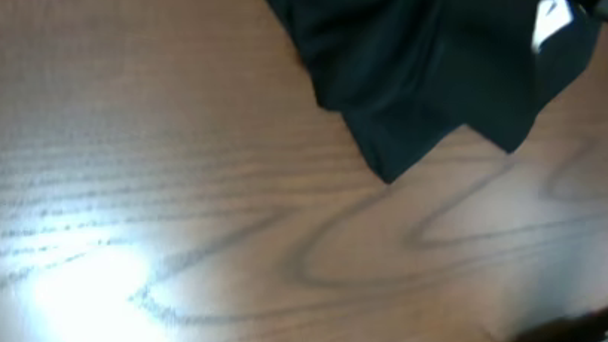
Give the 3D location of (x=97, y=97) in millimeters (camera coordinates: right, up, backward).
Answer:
(-94, 33, -213)

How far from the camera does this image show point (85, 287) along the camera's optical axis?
0.238 m

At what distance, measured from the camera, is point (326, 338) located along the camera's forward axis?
0.342 m

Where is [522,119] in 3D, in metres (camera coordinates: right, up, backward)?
(0.155, 0.036, -0.365)

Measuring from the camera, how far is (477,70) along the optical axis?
326 mm

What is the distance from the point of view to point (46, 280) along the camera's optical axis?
0.743ft

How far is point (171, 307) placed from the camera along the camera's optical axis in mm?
268

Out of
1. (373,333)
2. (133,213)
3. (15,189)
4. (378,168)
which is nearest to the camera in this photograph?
(15,189)

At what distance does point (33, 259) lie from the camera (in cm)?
22.0

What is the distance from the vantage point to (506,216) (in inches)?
15.74

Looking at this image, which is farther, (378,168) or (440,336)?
(440,336)

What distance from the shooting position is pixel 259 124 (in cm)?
26.0

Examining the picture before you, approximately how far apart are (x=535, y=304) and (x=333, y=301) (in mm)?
245

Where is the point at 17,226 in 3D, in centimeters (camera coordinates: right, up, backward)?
(-13.4, -2.6, -21.1)

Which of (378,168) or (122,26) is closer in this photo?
(122,26)

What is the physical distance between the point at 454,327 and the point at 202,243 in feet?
0.840

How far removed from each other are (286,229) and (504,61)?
18.2cm

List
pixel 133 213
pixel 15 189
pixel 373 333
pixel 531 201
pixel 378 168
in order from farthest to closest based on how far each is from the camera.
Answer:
1. pixel 531 201
2. pixel 373 333
3. pixel 378 168
4. pixel 133 213
5. pixel 15 189

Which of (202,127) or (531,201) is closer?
(202,127)

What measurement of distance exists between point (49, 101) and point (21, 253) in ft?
0.245

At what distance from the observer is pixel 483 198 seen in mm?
378

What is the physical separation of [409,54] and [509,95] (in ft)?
0.322

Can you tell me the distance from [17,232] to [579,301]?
0.521 metres
